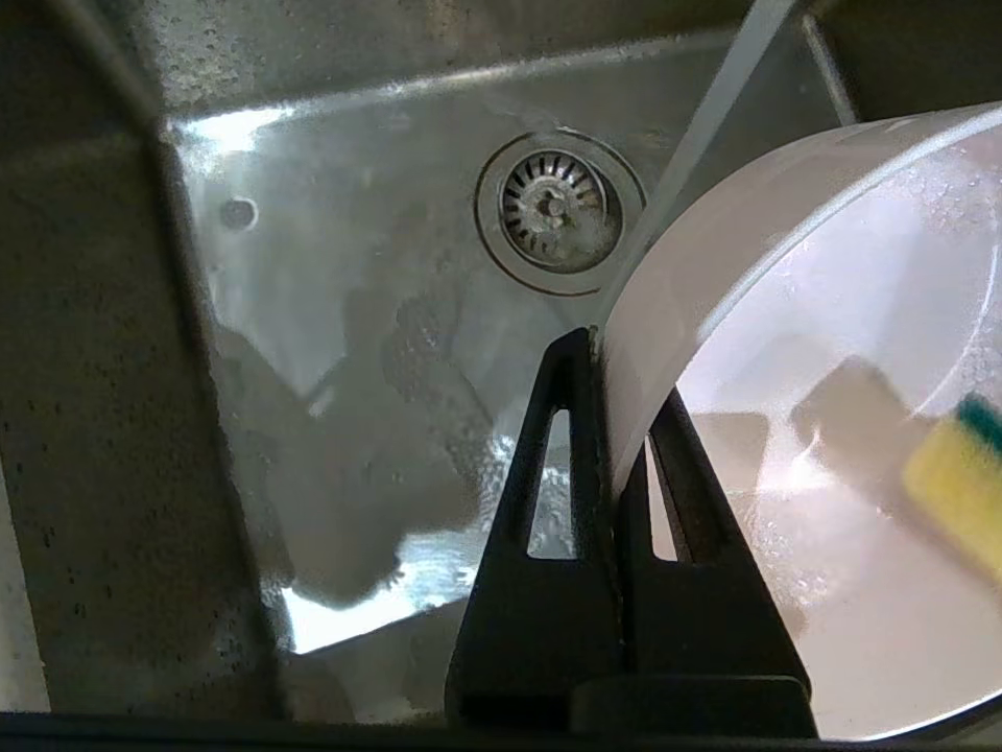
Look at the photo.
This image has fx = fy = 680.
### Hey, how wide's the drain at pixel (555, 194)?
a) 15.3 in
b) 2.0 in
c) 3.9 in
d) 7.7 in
c

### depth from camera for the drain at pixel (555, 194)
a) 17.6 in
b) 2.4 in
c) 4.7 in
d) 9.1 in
a

